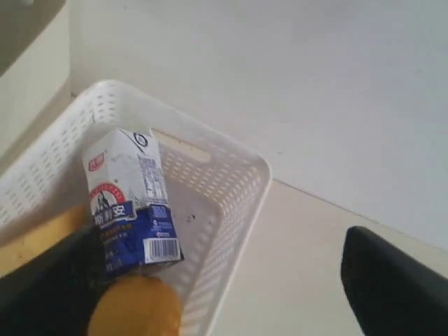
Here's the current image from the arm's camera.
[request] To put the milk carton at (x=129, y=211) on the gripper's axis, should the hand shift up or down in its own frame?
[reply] down
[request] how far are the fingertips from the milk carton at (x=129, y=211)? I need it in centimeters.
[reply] about 12.6 centimeters
